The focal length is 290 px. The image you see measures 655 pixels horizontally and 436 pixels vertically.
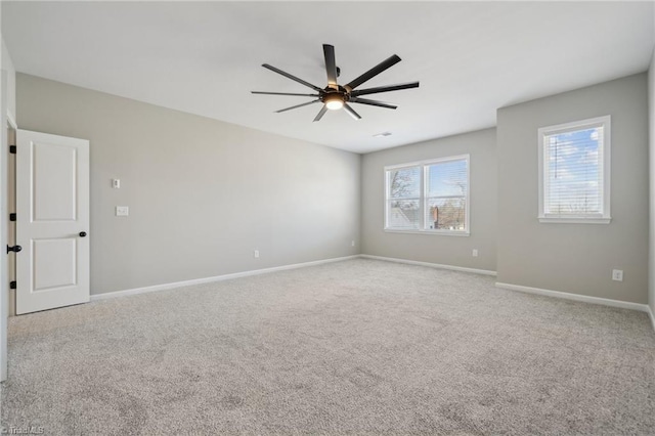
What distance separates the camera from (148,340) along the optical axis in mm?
2592

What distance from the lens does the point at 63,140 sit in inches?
137

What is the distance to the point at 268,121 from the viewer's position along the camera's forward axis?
196 inches

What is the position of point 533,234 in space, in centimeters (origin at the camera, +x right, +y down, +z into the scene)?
(291, 24, 416)

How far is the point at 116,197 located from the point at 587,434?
5.02 m

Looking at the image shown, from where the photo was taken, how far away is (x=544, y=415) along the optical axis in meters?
1.62

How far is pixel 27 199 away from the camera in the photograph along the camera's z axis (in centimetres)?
325

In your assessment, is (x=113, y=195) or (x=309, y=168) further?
(x=309, y=168)

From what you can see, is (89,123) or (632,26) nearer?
(632,26)

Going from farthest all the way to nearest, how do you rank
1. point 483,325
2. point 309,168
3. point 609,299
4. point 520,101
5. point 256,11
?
point 309,168
point 520,101
point 609,299
point 483,325
point 256,11

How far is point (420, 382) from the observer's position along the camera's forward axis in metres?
1.93

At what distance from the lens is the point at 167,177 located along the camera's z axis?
4406mm

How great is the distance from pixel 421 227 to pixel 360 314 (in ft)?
12.0

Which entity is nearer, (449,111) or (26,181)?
(26,181)

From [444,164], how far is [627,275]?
11.1 ft

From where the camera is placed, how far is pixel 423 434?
58.1 inches

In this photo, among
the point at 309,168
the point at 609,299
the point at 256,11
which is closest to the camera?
the point at 256,11

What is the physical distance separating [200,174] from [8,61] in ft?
7.52

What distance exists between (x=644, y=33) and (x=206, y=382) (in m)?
4.60

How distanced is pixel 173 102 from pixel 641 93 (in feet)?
19.2

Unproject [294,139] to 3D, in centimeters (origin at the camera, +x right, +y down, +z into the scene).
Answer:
(-69, -162, 610)

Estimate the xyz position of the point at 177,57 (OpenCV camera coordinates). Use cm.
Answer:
(-153, -164, 302)

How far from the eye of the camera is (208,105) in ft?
14.1
